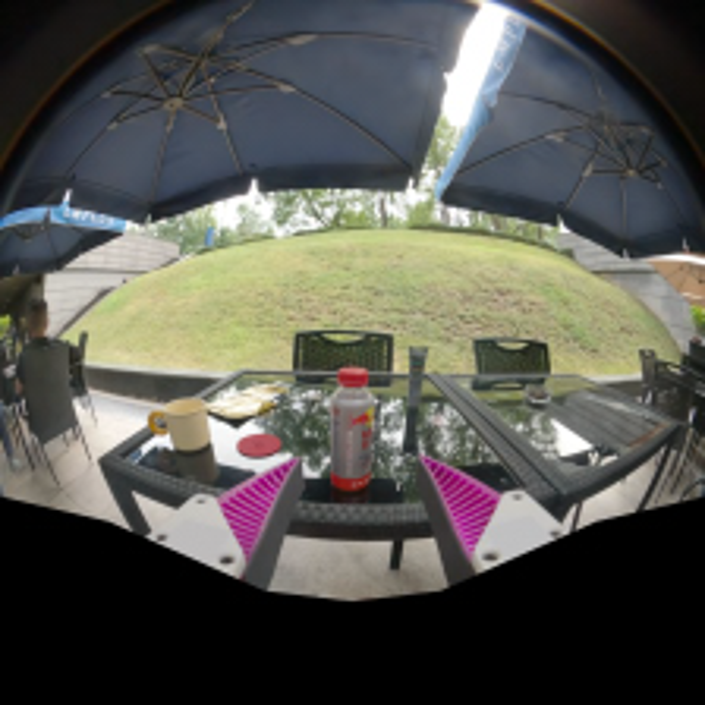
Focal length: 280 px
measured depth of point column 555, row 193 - 1.5 m
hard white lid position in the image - not in this picture
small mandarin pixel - no small mandarin in this image
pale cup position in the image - column 187, row 426
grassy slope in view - YES
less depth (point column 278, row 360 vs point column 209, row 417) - point column 209, row 417
